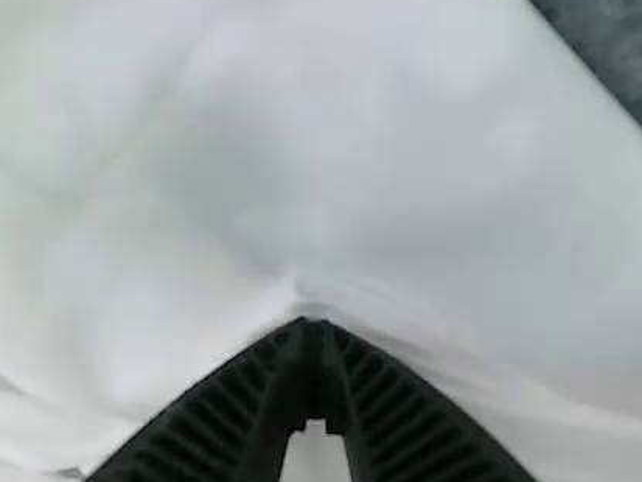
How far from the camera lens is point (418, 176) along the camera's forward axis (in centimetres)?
11.2

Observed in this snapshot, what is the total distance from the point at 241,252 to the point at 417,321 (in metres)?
0.03

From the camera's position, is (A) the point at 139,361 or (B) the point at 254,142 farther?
(A) the point at 139,361

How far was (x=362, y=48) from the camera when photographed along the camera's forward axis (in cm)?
10.6

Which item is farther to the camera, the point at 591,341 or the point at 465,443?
the point at 591,341

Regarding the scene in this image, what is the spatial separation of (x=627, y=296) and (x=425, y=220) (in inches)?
1.43

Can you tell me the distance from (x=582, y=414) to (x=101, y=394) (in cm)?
9.3

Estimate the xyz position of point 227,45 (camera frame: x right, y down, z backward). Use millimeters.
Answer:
(-14, -29, -107)

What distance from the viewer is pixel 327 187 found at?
4.57 inches

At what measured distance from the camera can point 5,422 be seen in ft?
0.47

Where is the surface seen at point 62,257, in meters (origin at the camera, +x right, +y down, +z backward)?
(-0.046, 0.003, -0.128)

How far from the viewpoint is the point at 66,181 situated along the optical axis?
0.400ft

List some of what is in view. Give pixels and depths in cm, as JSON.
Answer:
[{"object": "white shirt", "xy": [240, 108], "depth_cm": 11.1}]

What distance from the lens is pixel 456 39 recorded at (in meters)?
0.10

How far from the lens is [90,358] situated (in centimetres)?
13.7

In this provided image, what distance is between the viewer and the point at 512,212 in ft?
0.37
